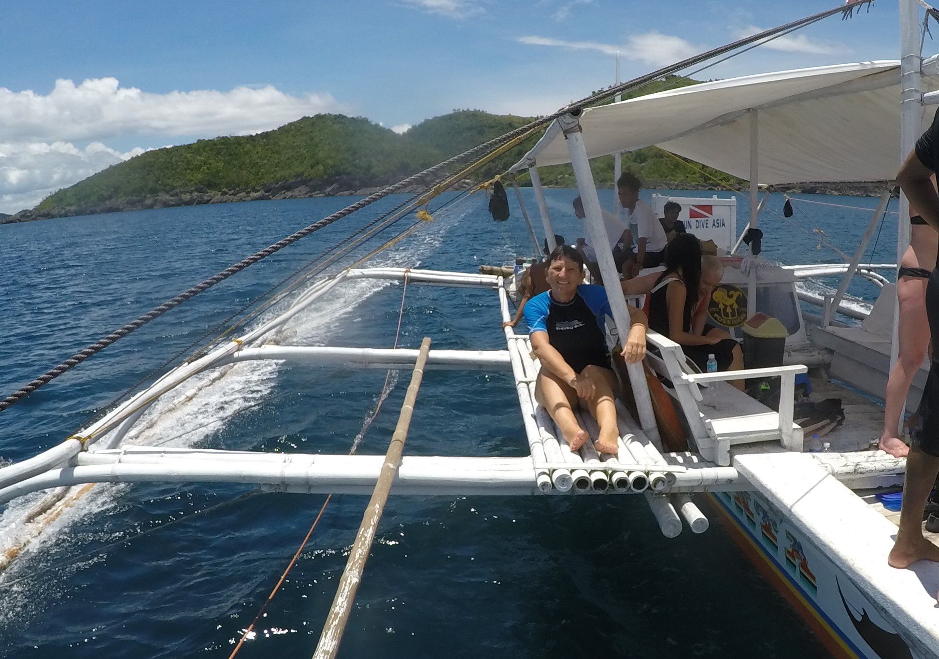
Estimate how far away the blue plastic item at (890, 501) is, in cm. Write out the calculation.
Edges: (874, 495), (902, 495)
Real size ~ 16.2 cm
Apparent size = 902 - 874 = 28 px
Focal length ~ 620 px
Depth = focal length * real size / apparent size = 620 * 16.2 / 28 = 358.7 cm
